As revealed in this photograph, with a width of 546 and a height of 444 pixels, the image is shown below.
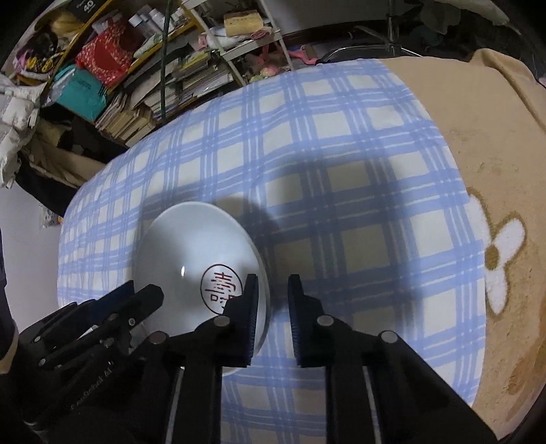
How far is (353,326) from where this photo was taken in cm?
12.3

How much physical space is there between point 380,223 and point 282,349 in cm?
11.4

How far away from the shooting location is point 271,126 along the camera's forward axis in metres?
0.185

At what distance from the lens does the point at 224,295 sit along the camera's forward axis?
0.158m

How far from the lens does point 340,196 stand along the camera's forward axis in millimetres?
144

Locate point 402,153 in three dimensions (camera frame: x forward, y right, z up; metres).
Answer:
(0.134, 0.101, 0.057)

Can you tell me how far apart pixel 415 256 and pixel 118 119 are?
111.3cm

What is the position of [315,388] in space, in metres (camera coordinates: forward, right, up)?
(0.120, 0.032, -0.120)

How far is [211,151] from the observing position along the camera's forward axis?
0.205 metres

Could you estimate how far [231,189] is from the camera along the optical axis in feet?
0.597

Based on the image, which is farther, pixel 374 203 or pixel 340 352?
pixel 374 203

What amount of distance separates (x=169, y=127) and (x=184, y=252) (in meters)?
0.200

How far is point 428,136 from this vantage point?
0.417 feet

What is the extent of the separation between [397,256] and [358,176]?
6.4 cm

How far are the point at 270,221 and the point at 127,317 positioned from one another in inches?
4.90

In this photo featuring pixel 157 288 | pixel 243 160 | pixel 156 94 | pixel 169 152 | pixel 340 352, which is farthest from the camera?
pixel 156 94

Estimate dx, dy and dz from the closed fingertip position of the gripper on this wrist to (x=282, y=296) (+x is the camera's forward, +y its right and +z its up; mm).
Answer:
(15, 6, -13)

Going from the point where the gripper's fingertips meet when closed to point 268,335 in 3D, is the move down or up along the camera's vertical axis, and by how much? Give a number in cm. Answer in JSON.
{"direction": "down", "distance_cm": 4.5}

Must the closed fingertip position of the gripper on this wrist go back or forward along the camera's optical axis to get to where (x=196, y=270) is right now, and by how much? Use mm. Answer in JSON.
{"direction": "forward", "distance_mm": 36}

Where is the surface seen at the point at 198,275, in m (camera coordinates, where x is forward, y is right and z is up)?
(0.165, -0.062, -0.040)

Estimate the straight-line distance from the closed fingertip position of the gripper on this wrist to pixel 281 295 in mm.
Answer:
21

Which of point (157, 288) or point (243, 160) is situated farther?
point (243, 160)

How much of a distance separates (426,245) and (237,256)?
13.6 centimetres

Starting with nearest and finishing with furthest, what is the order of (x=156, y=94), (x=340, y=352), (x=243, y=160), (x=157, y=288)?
(x=340, y=352)
(x=157, y=288)
(x=243, y=160)
(x=156, y=94)

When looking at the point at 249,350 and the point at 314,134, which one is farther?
the point at 314,134

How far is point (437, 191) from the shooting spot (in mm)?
117

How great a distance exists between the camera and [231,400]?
0.462 ft
